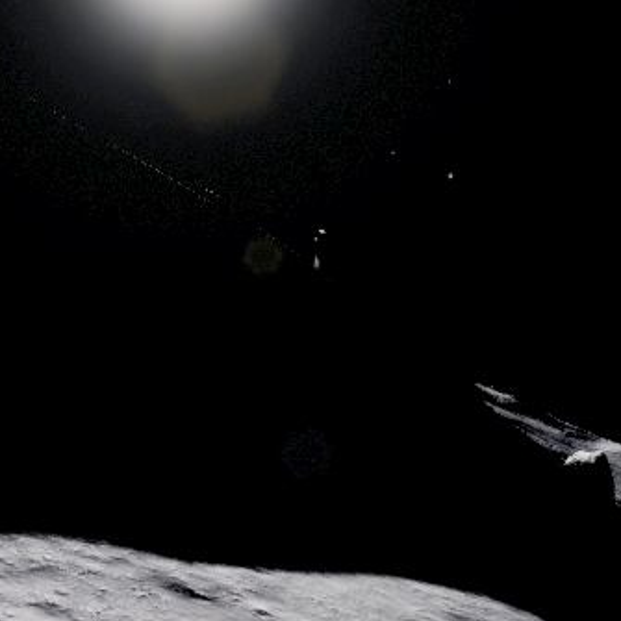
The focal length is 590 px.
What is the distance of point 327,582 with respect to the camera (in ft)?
39.7

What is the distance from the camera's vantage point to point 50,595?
7.73 meters

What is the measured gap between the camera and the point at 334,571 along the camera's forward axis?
1295 centimetres

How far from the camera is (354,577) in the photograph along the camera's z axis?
1311 cm

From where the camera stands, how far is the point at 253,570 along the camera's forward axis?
36.9 feet

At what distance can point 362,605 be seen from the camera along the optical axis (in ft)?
38.0

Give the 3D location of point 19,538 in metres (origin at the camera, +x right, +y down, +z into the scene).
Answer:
(-4.67, 3.76, 9.01)

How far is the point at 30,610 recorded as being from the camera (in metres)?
7.23

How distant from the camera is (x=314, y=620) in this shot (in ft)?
32.7

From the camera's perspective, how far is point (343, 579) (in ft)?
41.7
